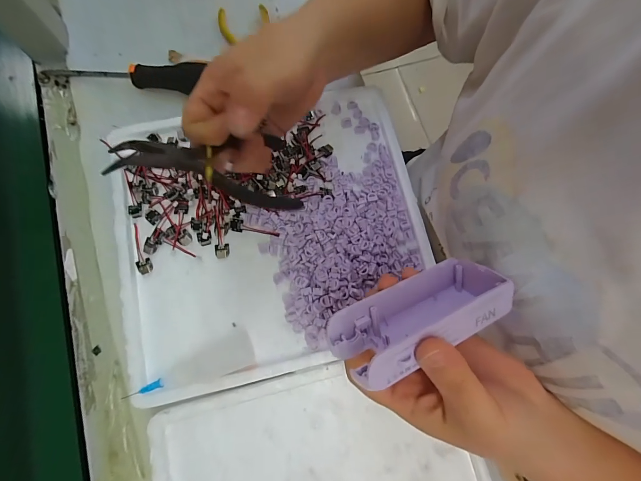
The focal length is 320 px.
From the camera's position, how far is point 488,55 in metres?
0.245

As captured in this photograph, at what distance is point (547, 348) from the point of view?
7.66 inches

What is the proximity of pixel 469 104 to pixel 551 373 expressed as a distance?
0.202m

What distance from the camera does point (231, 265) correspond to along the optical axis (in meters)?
0.286

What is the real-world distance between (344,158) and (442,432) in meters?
0.238

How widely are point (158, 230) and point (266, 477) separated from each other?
22.6cm

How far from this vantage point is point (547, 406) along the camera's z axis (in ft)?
0.621

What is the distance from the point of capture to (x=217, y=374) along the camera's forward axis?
0.851 ft

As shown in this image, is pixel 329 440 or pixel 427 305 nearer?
pixel 427 305

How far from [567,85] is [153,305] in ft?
1.080

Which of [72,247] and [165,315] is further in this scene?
[72,247]

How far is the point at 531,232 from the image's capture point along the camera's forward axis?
0.191m

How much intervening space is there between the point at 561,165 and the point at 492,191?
38 millimetres

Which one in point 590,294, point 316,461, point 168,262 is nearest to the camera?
point 590,294

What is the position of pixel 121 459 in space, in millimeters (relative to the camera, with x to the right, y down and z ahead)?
(-163, 179, 262)

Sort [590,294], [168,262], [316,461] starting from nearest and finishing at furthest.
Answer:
1. [590,294]
2. [316,461]
3. [168,262]

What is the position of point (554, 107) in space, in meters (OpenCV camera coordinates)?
(0.134, -0.076, 0.179)

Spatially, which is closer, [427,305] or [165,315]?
[427,305]

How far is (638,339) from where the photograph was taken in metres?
0.163

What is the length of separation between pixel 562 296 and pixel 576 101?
11.0 centimetres

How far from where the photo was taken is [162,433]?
0.823 feet

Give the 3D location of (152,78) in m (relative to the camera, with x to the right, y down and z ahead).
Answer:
(-0.172, -0.166, 0.326)

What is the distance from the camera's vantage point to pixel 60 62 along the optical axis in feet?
1.132
